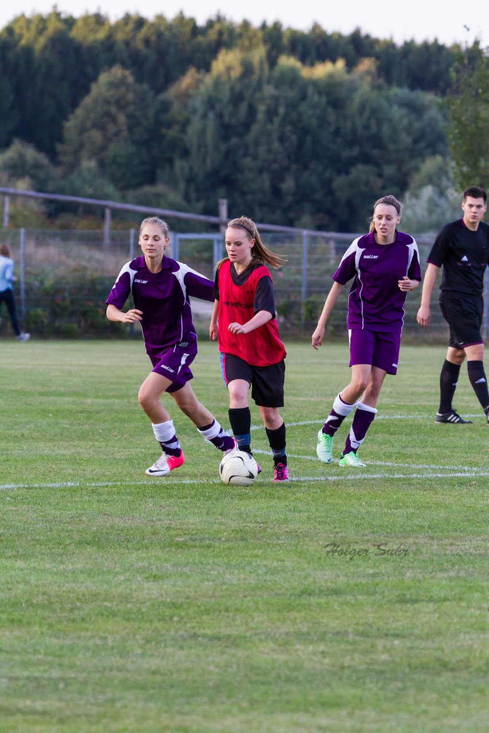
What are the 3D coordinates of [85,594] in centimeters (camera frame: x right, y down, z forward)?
(-58, 83, 786)

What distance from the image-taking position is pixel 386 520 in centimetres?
1078

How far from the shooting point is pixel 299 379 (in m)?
29.8

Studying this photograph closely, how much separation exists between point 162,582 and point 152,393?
5499 mm

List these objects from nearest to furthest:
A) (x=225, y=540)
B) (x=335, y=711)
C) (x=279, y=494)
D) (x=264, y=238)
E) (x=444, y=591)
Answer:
(x=335, y=711), (x=444, y=591), (x=225, y=540), (x=279, y=494), (x=264, y=238)

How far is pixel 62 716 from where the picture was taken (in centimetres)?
552

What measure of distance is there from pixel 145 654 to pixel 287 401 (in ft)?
56.7

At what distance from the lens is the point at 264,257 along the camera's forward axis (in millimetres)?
13609

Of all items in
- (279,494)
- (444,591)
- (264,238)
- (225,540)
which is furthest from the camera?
(264,238)

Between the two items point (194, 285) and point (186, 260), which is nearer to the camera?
point (194, 285)

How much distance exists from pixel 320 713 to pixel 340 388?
852 inches

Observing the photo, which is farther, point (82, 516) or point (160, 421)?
point (160, 421)

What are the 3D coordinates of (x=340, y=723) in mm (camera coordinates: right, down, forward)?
(240, 889, 5395)

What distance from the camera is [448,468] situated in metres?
14.5

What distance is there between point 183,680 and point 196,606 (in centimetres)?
153

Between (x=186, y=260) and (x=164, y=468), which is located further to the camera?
(x=186, y=260)

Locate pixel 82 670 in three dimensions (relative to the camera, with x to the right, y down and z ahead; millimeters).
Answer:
(-462, 868, 6191)

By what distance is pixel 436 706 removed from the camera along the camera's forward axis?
5.63m

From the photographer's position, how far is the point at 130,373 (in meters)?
30.6

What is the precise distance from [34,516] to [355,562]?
8.11 feet

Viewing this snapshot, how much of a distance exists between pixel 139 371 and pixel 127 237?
24.5m

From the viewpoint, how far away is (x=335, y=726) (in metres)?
5.36

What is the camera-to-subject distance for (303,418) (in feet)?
67.0
